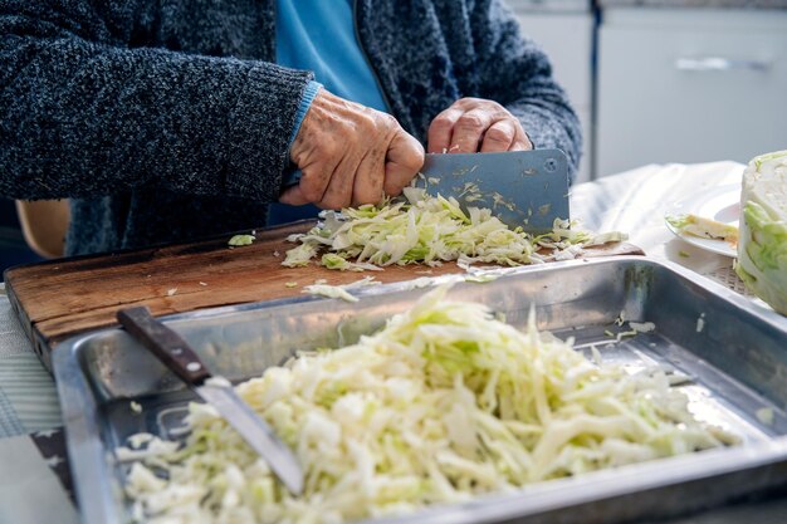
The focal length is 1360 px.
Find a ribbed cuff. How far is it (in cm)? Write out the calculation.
Position in the image: (304, 107)
Endpoints: (289, 146), (314, 82)
Size in the image = √((314 − 289)² + (146 − 82)²) = 69 px
Real size ≈ 5.6 cm
Depth = focal length × real size / size in the image = 1360 × 5.6 / 69 = 110.4 cm
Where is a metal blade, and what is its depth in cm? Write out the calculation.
Position in the image: (504, 185)
Endpoints: (421, 170), (567, 195)
Size in the image = √((567 − 421)² + (195 − 170)²) = 148 px
Real size ≈ 12.4 cm
Depth = focal length × real size / size in the image = 1360 × 12.4 / 148 = 113.9 cm
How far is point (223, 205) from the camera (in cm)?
127.3
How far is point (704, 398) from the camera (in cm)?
89.8
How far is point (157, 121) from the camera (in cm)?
109.0
